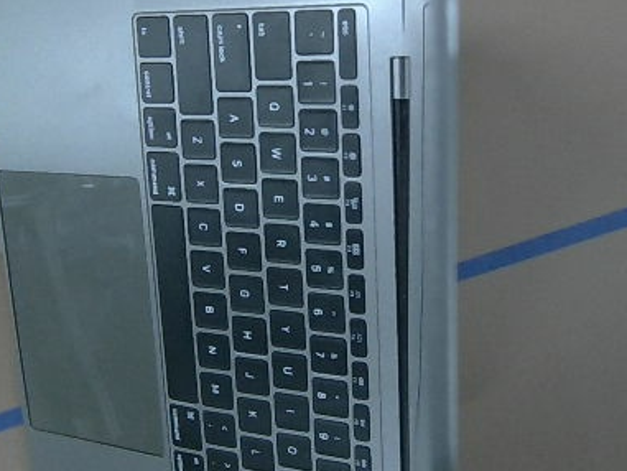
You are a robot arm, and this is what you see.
Prompt: How much distance separates the camera from the surface at <116, 81>?
Response: Approximately 32.4 cm.

Prompt: what depth is the surface at <186, 251> at
Response: I'd say 32.9 cm.

Prompt: How much distance separates the camera from the surface at <469, 348>?
Response: Roughly 40.4 cm from the viewpoint.

Prompt: Distance of the surface at <216, 457> relative to the surface at <116, 81>?
Response: Roughly 17.0 cm.

